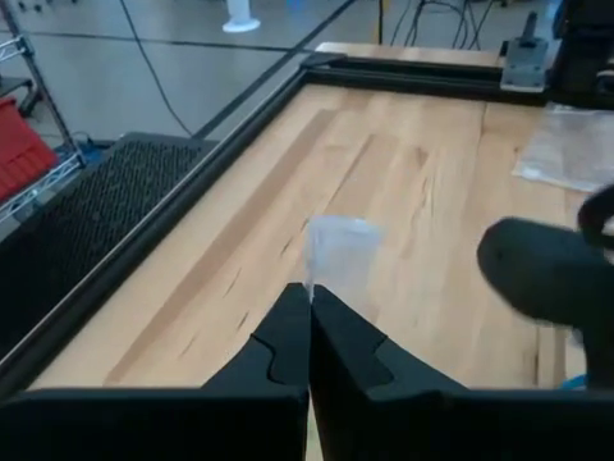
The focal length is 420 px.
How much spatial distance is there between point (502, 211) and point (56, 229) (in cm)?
66.5

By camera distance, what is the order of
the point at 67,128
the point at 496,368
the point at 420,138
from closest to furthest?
the point at 496,368
the point at 420,138
the point at 67,128

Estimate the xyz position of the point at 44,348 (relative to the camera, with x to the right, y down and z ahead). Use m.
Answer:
(-0.210, 0.095, 0.310)

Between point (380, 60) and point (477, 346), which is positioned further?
point (380, 60)

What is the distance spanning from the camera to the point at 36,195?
1.112 metres

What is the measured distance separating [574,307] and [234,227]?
317 millimetres

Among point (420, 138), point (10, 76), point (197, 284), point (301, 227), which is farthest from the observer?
point (10, 76)

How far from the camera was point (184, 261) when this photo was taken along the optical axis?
39.4cm

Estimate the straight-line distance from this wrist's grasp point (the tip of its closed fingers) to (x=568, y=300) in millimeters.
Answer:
121

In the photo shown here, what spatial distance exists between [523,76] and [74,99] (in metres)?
2.822

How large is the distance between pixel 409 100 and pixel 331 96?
0.114 metres

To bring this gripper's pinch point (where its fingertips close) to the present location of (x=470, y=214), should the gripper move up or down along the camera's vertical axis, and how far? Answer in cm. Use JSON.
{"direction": "up", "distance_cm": 3.6}

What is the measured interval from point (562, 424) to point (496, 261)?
0.171 metres

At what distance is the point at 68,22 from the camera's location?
4.053 m

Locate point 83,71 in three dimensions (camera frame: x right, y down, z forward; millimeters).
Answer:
(-1691, -1209, 2993)

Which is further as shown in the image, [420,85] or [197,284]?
[420,85]

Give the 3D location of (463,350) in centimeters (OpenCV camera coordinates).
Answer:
(11.5, 8.8, 31.6)

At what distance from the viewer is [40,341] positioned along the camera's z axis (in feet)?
1.023

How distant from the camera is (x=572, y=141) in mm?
499

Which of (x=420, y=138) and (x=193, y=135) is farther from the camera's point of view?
(x=193, y=135)

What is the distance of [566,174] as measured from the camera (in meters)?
0.458

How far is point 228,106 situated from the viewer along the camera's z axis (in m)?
2.383

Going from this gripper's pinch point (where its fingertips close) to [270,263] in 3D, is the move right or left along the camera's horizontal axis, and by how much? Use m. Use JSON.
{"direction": "left", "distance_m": 0.035}

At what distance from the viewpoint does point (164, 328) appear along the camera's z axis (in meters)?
0.338

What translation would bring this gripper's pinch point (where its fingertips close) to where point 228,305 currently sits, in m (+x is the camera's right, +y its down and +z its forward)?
(-0.068, 0.044, 0.244)

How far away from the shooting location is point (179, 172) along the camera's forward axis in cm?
78.3

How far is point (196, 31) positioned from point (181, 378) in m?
3.779
